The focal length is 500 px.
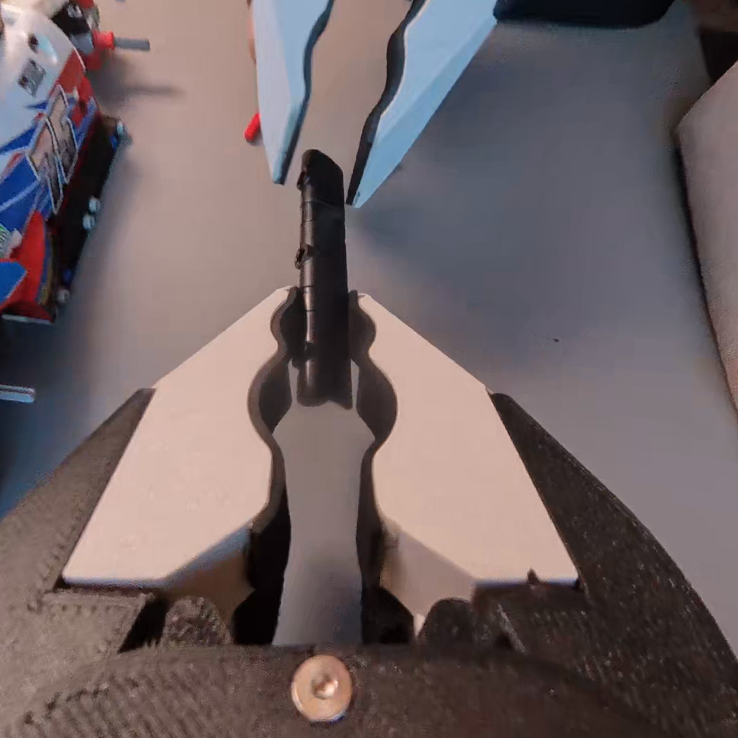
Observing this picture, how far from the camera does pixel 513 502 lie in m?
0.08

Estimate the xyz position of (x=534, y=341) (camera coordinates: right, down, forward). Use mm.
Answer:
(66, -12, 211)

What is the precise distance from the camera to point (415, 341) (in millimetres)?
111

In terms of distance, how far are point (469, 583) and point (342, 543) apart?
0.356 ft

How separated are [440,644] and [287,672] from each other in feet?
0.06

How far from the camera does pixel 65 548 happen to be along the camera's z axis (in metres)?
0.07

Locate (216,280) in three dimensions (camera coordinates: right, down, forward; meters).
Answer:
(-0.060, -0.035, 0.190)

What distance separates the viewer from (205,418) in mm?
88

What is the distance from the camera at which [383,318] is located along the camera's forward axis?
11.8cm

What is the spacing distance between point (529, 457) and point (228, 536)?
0.05 metres

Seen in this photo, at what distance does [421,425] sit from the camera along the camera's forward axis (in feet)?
0.29

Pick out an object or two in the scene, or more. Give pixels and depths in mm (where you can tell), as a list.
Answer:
- red pin [252, 126]
- long black LEGO rod assembly [320, 256]: 139 mm

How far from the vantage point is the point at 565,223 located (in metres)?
0.23

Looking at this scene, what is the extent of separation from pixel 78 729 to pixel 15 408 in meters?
0.15

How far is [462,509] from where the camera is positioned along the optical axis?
0.08m
